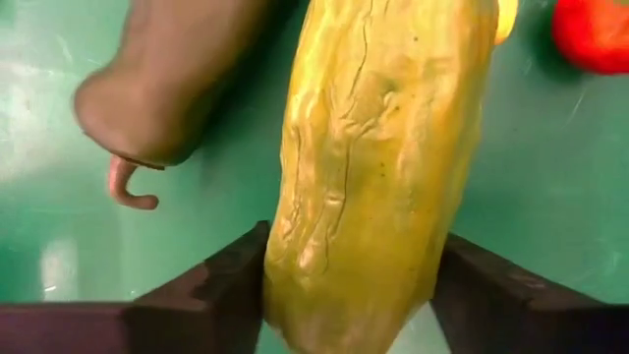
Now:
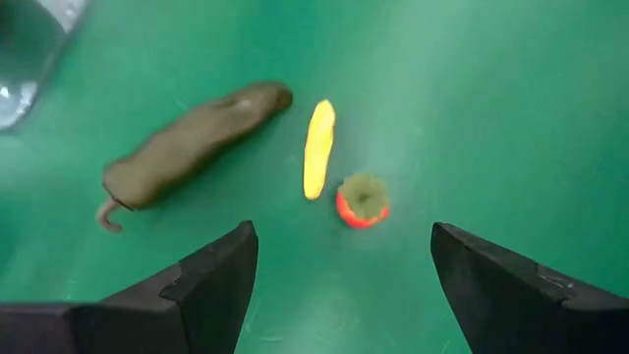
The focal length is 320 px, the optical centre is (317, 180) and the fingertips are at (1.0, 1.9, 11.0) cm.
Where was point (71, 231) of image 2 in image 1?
[91, 224]
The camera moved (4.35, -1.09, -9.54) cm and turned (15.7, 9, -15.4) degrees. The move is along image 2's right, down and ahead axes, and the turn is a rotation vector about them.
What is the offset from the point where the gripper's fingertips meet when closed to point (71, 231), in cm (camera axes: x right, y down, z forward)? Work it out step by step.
Match in image 1: (91, 224)
Lens distortion: small
Corrected for the turn = (91, 224) rotated by (-15.7, -9, 15.4) degrees = (-28, 247)
Disparity in x = -28 - 71 = -99 px
Pixels from centre = -28 - 317 = -345 px
Depth = (focal length * move right - pixels from centre * move ahead) / disparity = (320 * 4.35 - (-345) * (-9.54)) / (-99) = (1392 - 3291.3) / (-99) = -1899.3 / (-99) = 19.2 cm
Right of the camera ≈ -15.0 cm
Down from the camera ≈ 3.1 cm
From the fingertips = (right, down, depth) - fingertips = (-15.0, 3.1, 19.2) - (1.0, 1.9, 11.0) = (-16.0, 1.2, 8.2) cm
Would closing now pinch that exact spot? no
